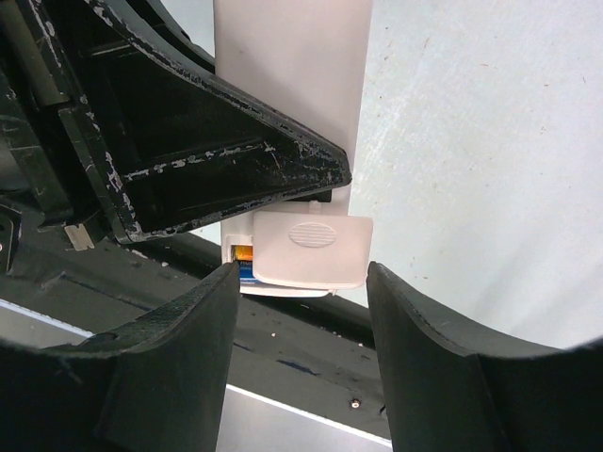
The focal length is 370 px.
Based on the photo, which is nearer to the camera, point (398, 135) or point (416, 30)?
point (416, 30)

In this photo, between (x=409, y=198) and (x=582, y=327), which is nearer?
(x=409, y=198)

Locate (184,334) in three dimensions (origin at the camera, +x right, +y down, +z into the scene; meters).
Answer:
(-0.027, 0.023, 0.081)

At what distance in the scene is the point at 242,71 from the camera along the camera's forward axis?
130 mm

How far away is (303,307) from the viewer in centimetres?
37.3

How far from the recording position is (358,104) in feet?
0.45

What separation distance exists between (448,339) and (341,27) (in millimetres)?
106

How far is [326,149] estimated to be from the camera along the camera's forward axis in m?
0.14

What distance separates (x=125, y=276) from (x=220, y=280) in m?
0.28

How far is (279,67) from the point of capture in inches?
5.09

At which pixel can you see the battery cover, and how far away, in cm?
(311,247), 15.8 cm

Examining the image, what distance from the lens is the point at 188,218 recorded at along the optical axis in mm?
137

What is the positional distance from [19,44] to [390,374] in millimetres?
141

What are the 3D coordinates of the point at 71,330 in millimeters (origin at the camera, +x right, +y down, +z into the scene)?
(-251, 109, 390)

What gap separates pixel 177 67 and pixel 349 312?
302 millimetres

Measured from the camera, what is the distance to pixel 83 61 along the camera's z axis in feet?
0.36

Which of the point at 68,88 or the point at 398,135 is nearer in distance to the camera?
the point at 68,88

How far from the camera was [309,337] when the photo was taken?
381mm

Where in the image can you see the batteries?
[245, 265]
